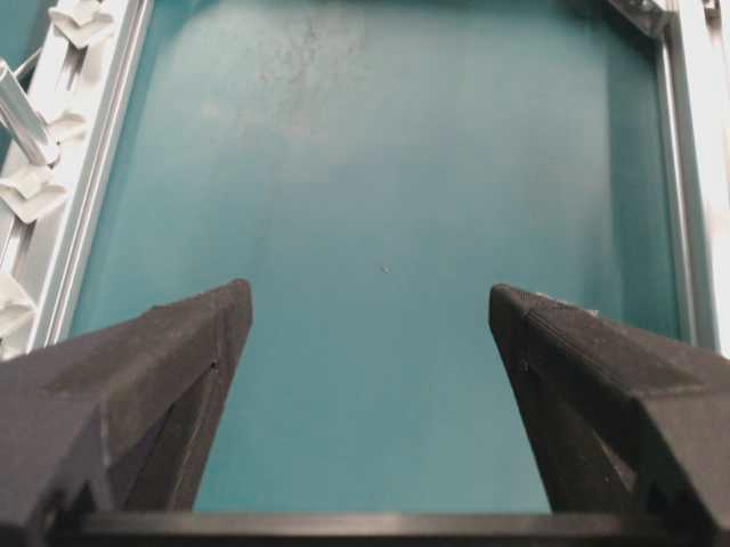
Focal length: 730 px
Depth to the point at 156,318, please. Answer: 12.6 centimeters
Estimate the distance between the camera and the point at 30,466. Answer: 7.4 centimeters
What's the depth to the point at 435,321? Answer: 28.4 centimeters
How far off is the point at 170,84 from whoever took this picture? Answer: 31.9 centimeters
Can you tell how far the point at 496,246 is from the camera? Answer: 29.8 centimeters
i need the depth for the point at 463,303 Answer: 28.8 centimeters
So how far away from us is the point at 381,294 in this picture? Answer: 28.8 centimeters
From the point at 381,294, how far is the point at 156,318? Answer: 16.8 centimeters
